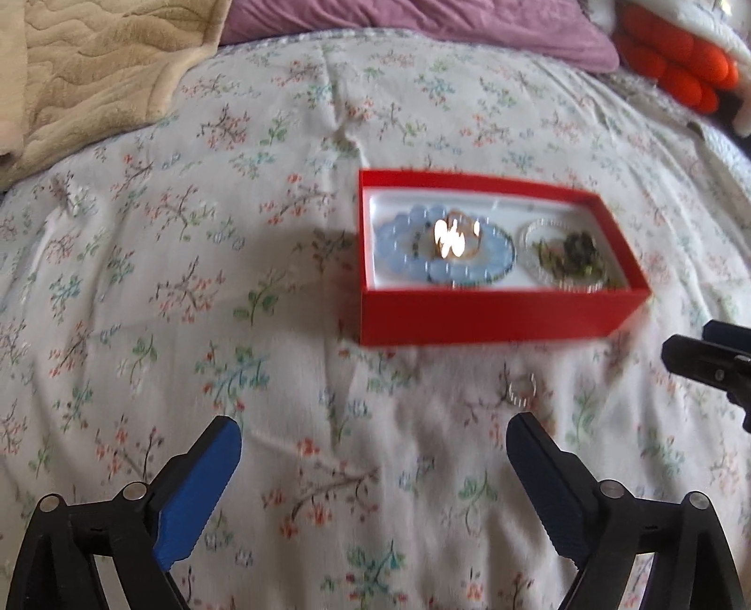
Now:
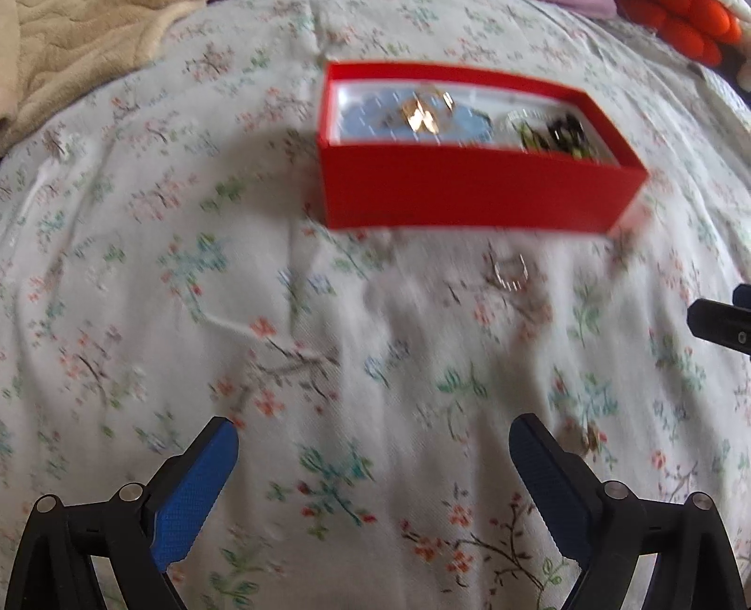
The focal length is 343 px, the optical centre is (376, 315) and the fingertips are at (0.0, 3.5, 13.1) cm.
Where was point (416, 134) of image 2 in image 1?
[446, 262]
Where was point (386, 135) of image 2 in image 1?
[418, 267]
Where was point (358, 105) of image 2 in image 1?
[389, 221]
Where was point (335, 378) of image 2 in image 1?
[375, 493]
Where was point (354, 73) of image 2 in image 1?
[383, 181]
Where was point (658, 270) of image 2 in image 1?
[650, 368]
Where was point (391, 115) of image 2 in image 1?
[419, 232]
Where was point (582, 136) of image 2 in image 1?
[593, 251]
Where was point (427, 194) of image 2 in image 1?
[454, 324]
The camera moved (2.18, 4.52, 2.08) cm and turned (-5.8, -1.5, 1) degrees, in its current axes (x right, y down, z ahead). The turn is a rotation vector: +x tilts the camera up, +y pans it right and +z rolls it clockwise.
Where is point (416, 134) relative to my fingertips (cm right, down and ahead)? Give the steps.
Same point in image 1: (446, 262)
Lens distortion: too large to triangulate
Depth ≈ 15.5 cm
Right of the camera ≈ 2.0 cm
Down from the camera ≈ -9.1 cm
Offset = (right, down, depth) - fingertips = (2.0, -9.1, 15.5) - (0.0, 3.5, 13.1) = (2.0, -12.6, 2.4) cm
If I closed now, would that point be between the fingertips? no
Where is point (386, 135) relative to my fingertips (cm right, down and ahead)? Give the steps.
Same point in image 1: (418, 267)
Lens distortion: too large to triangulate
Depth ≈ 15.5 cm
Right of the camera ≈ 0.5 cm
Down from the camera ≈ -9.0 cm
Offset = (right, down, depth) - fingertips = (0.5, -9.0, 15.5) - (0.0, 3.5, 13.1) = (0.5, -12.5, 2.4) cm
If I closed now, would that point be between the fingertips? no
